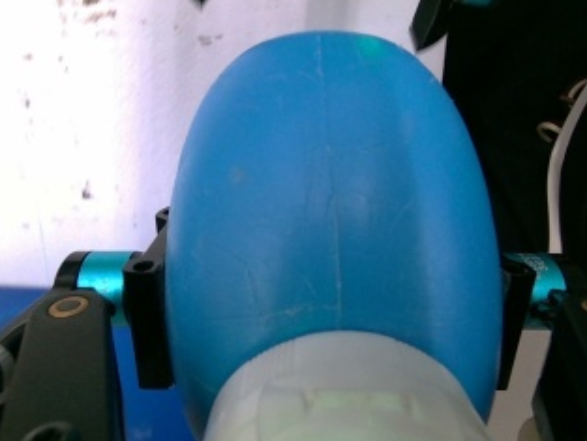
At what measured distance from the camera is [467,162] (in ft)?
0.26

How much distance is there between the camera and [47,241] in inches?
12.13

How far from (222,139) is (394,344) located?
4.7cm

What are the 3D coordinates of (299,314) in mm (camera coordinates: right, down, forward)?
(1, 15, 66)

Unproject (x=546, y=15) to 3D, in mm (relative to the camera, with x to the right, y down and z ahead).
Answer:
(217, -176, 357)

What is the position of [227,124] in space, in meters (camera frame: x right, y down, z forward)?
(-0.013, -0.018, 0.077)

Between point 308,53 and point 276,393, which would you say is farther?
point 308,53

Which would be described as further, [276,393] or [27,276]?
[27,276]

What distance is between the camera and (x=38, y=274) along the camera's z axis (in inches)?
12.41

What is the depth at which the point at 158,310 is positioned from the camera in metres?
0.08

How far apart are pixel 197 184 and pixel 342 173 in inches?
1.03

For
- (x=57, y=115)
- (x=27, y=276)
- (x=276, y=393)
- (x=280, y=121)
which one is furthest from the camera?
(x=27, y=276)

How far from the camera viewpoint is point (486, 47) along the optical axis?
0.37 m

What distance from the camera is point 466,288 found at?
0.07m

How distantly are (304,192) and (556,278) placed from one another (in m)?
0.06

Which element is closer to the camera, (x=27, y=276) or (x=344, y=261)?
(x=344, y=261)

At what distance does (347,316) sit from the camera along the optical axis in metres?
0.07

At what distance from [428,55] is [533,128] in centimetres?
17.2

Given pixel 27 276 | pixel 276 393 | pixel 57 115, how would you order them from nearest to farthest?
1. pixel 276 393
2. pixel 57 115
3. pixel 27 276

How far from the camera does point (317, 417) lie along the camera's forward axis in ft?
0.16

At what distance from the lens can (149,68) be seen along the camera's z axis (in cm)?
27.7

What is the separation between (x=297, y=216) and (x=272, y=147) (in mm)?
14
